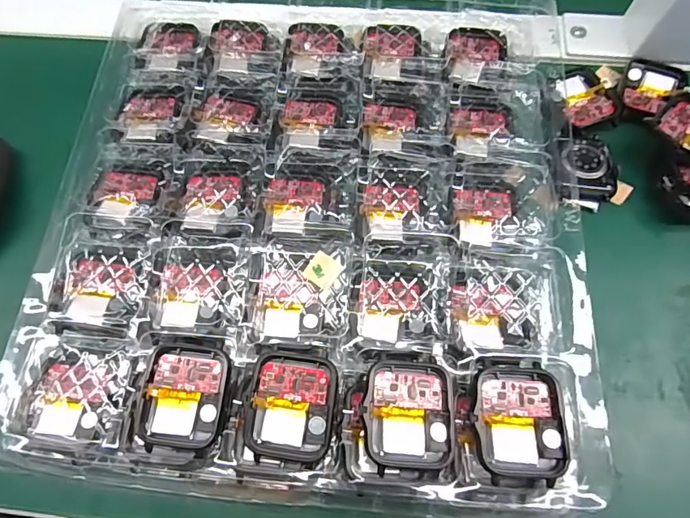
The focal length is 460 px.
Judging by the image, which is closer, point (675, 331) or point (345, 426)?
point (345, 426)

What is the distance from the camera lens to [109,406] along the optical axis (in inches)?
7.90

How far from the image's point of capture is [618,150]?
0.285 m

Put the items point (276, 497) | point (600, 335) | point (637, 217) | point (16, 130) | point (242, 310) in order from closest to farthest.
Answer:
point (276, 497)
point (242, 310)
point (600, 335)
point (637, 217)
point (16, 130)

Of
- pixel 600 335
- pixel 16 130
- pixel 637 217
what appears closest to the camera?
pixel 600 335

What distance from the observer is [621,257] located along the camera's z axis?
263 mm

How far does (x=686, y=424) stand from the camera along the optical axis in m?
0.228

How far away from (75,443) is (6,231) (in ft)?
0.458

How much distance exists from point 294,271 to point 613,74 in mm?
250

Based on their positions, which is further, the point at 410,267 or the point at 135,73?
the point at 135,73

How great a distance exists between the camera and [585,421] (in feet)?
0.643

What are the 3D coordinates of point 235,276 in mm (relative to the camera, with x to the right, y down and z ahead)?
(-55, 9, 224)

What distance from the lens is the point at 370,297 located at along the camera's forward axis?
0.222 metres

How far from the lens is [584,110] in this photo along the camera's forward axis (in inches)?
11.44

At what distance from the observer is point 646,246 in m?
0.265

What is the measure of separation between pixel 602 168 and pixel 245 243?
8.07 inches

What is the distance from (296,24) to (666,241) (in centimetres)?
25.6

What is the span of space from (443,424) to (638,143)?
0.695 feet

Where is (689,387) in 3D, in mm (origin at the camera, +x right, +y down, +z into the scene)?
(170, 64, 235)

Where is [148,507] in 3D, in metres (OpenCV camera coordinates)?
(-0.095, 0.121, 0.214)

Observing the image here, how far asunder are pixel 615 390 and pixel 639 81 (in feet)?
0.641

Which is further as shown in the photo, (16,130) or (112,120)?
(16,130)

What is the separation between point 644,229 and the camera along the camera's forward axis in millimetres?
269
